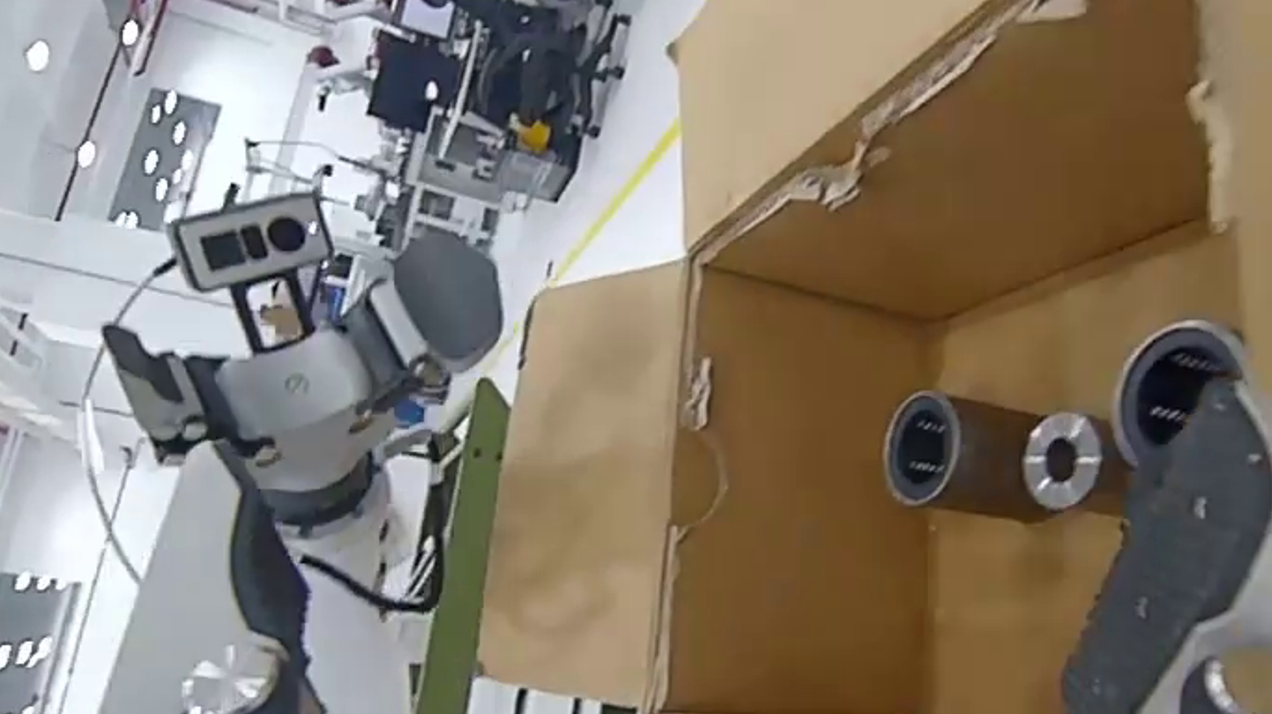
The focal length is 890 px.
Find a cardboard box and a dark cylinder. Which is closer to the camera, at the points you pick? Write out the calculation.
Cardboard box: pixel (1051, 64), depth ≈ 27.3 cm
Dark cylinder: pixel (953, 452), depth ≈ 37.9 cm
Comparison: 27.3 < 37.9
Closer to the camera: cardboard box
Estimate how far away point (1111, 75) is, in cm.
27.6
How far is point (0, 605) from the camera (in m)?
5.90
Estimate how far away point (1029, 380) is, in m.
0.44
